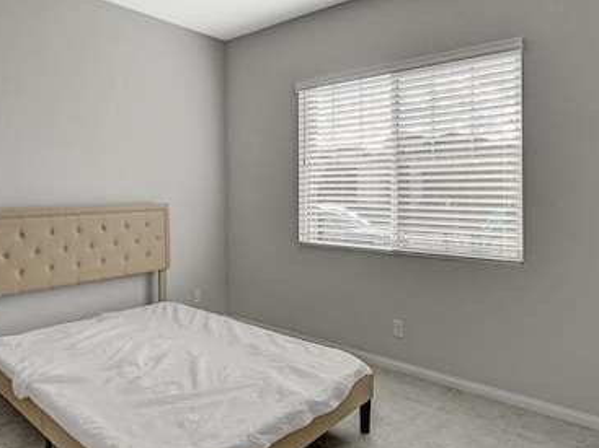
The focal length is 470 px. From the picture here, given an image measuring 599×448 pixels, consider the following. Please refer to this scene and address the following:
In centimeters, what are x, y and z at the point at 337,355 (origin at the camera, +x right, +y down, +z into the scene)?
(19, 74, 278)

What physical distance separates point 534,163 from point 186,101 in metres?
2.85

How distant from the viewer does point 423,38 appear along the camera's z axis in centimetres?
340

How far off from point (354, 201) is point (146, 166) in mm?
1797

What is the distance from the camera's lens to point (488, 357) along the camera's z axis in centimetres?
333

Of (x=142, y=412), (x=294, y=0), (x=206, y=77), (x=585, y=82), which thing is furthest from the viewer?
(x=206, y=77)

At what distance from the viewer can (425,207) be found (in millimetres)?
3486

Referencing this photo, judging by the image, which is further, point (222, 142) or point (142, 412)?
point (222, 142)

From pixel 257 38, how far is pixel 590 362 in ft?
11.7

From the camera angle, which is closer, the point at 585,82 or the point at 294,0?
the point at 585,82

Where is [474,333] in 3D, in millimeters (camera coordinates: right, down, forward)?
(1133, 711, 3374)

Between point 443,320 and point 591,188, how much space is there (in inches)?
48.8

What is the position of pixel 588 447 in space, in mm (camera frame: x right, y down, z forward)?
(1492, 1161, 2803)

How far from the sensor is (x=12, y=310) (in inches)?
120

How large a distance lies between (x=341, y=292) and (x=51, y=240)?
229cm

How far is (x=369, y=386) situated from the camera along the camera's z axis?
9.02 ft

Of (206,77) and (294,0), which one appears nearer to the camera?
(294,0)

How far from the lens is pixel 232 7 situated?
12.2 feet

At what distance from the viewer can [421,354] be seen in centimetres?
360

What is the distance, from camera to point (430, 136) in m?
3.41

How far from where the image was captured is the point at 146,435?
1885 mm

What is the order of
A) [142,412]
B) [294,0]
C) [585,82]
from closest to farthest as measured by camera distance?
[142,412] < [585,82] < [294,0]

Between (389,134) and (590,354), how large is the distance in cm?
183
